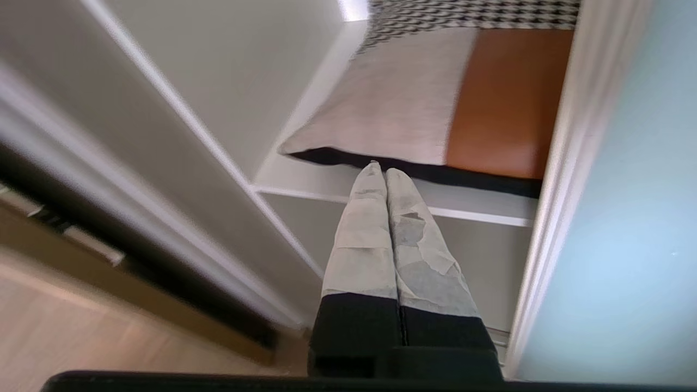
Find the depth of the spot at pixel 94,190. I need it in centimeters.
48.6 cm
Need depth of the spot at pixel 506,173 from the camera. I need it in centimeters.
37.2 cm
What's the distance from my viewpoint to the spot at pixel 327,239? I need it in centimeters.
88.8 cm
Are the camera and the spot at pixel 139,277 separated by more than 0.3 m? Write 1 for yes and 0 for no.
1
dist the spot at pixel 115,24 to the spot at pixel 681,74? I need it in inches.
19.2 in
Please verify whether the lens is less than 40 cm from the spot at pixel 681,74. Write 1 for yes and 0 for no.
1
